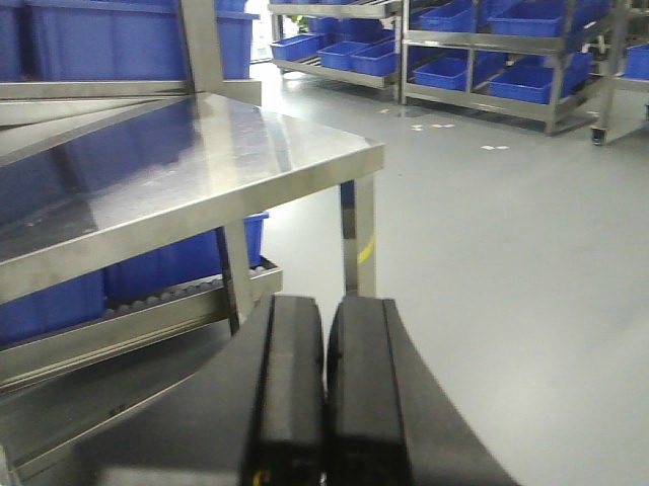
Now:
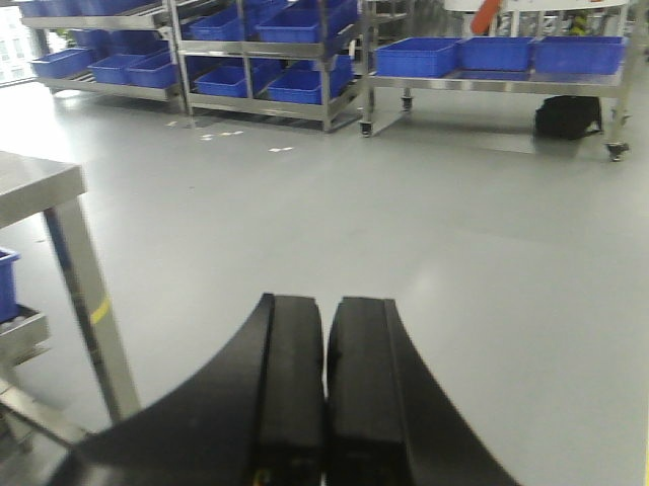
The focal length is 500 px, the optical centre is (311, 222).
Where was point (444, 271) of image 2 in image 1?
[529, 272]
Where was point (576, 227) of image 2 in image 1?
out of view
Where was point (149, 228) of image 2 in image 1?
hidden
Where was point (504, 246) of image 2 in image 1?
[597, 253]
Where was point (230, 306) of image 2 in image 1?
[314, 283]
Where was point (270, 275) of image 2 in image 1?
hidden
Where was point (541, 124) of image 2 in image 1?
out of view
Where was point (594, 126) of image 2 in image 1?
out of view
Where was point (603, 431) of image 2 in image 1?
out of view
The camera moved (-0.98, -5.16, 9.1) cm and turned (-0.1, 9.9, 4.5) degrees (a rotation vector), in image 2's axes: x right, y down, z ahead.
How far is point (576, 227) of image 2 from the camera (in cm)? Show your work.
Match in image 1: out of view, so can't triangulate
Depth ≈ 197.4 cm
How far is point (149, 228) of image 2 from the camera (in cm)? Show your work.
Match in image 1: hidden, so can't triangulate
Depth ≈ 220.7 cm
